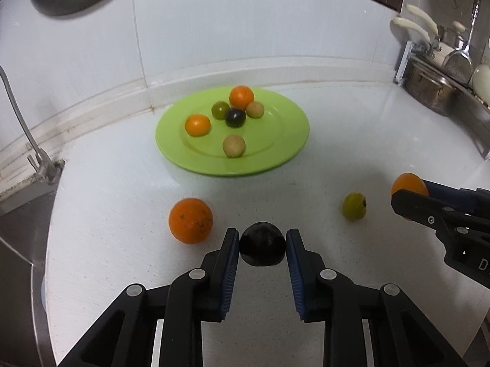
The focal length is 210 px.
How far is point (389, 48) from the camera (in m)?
0.460
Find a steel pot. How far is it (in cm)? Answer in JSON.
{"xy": [434, 93], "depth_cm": 42.3}
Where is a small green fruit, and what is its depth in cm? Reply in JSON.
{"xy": [354, 206], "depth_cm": 19.7}
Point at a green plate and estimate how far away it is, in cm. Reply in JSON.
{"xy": [285, 140], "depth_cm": 27.1}
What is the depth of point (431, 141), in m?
0.340
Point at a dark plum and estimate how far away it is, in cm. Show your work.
Position in the image: (263, 249)
Edge pixels: (262, 221), (262, 266)
Apparent span = 266 - 221 = 45 px
Real span ≈ 2.6 cm
Distance = focal length · real span / apparent span = 210 · 2.6 / 45 = 12.1 cm
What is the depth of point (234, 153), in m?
0.242
